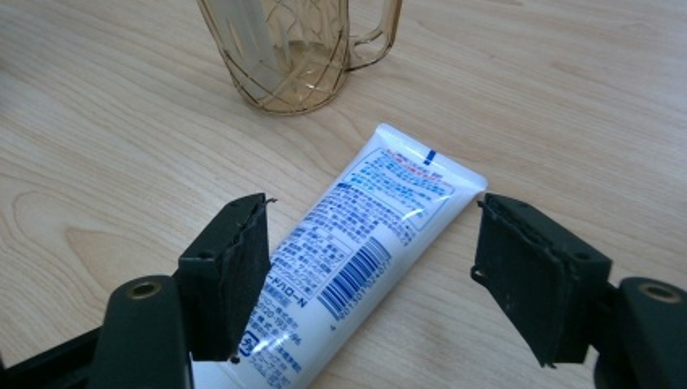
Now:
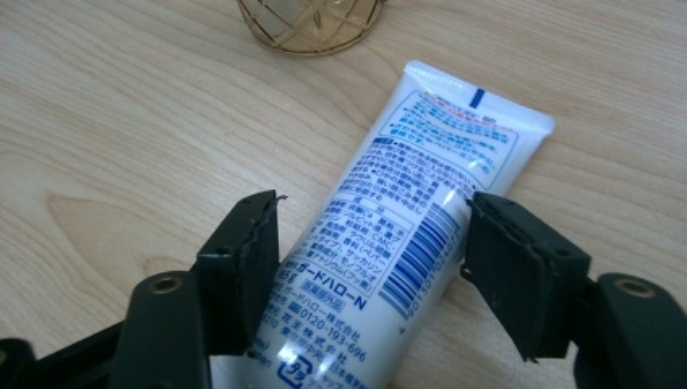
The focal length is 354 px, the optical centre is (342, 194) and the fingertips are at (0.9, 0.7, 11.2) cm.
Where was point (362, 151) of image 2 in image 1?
[326, 192]
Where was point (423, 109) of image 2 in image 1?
[382, 163]
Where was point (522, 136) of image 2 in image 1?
[457, 191]
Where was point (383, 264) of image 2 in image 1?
[324, 277]
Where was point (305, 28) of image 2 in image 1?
[284, 93]
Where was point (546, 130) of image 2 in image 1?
[481, 188]
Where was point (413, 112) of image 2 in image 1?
[373, 165]
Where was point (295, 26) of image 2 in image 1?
[276, 92]
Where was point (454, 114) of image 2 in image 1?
[408, 169]
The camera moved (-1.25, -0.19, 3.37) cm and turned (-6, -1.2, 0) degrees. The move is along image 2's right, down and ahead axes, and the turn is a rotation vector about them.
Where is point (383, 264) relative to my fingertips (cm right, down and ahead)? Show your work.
Same point in image 1: (324, 277)
Lens distortion: small
With the camera's turn undone = (324, 277) rotated by (6, 1.2, 0) degrees = (332, 239)
Shift in x = 332 - 383 = -51 px
Pixels from centre = 332 - 342 = -10 px
Depth = (focal length * move right - pixels from centre * move ahead) / shift = (354 * (-1.25) - (-10) * 3.37) / (-51) = (-442.5 - (-33.7)) / (-51) = -408.8 / (-51) = 8.0 cm
Right of the camera = (x - centre x) * depth / focal length = (383 - 342) * 8.0 / 354 = 0.9 cm
Down from the camera = (y - centre y) * depth / focal length = (264 - 194) * 8.0 / 354 = 1.6 cm
From the fingertips = (right, down, depth) - fingertips = (0.9, 1.6, 8.0) - (0.9, 0.7, 11.2) = (0.0, 0.9, -3.2) cm
Would closing now pinch that exact spot? maybe
